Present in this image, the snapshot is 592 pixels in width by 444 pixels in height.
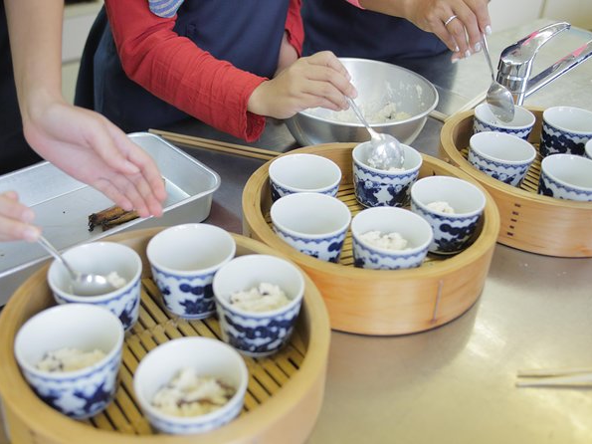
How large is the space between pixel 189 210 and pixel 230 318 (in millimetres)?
348

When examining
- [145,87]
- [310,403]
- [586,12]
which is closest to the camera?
[310,403]

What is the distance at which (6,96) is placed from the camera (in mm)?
1473

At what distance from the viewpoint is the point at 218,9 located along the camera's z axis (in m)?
1.40

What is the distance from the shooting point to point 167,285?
0.85m

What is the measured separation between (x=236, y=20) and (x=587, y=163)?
2.58 feet

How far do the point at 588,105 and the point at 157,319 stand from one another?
1294mm

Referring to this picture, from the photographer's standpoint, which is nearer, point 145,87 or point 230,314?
point 230,314

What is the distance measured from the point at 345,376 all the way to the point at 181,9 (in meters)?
0.90

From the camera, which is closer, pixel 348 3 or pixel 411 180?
pixel 411 180

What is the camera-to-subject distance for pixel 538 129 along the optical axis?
1382 mm

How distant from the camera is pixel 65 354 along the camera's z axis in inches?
28.8

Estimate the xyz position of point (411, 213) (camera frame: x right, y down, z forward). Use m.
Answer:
(0.17, -0.01, 0.97)

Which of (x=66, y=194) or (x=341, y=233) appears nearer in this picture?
(x=341, y=233)

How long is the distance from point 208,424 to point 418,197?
0.55m

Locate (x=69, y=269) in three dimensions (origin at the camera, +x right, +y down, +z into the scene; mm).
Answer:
(-289, 60, 823)

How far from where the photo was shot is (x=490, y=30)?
1.46m

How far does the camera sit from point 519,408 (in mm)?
828

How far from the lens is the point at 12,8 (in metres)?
1.06

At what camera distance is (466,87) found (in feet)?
5.74

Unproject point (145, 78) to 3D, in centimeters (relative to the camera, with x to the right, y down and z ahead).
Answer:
(-31, -30, 133)

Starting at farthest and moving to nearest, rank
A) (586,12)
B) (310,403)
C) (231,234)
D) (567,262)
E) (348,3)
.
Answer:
1. (586,12)
2. (348,3)
3. (567,262)
4. (231,234)
5. (310,403)

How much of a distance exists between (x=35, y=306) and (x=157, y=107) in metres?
0.83
